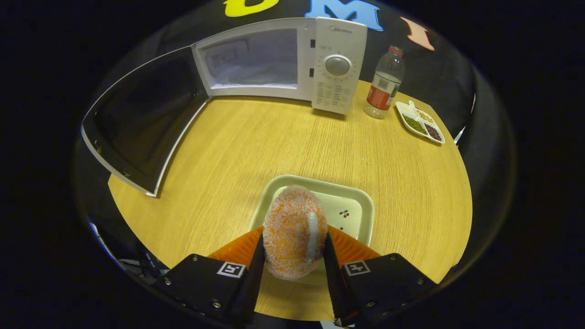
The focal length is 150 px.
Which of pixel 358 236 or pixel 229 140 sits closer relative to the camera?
pixel 358 236

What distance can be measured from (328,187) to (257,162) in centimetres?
11.8

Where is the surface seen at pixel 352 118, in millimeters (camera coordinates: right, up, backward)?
(129, 122, -283)

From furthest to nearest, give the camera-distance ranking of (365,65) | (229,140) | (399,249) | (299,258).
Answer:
1. (365,65)
2. (229,140)
3. (399,249)
4. (299,258)

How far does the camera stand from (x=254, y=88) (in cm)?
29.8

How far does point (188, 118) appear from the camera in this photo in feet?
0.901

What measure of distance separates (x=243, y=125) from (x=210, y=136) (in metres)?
0.078

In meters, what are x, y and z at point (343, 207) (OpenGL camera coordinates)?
(0.068, -0.060, -0.183)

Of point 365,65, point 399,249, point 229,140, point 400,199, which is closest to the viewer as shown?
point 399,249

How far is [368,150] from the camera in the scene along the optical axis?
0.235 metres

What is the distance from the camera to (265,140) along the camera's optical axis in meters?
0.252

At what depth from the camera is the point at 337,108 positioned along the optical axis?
0.257 metres

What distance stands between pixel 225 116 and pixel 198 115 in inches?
3.98

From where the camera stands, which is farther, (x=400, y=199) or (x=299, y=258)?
(x=400, y=199)

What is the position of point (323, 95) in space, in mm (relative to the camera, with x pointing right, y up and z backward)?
(57, 154, -240)

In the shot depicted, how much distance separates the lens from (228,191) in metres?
0.202

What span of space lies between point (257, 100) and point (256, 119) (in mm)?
88

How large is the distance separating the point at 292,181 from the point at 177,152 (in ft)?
0.875

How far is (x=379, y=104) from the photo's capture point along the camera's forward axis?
25.3 centimetres

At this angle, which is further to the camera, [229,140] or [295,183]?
[229,140]

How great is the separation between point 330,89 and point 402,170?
0.689 ft

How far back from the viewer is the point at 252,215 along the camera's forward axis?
18.3cm

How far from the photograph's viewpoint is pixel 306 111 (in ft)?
0.967
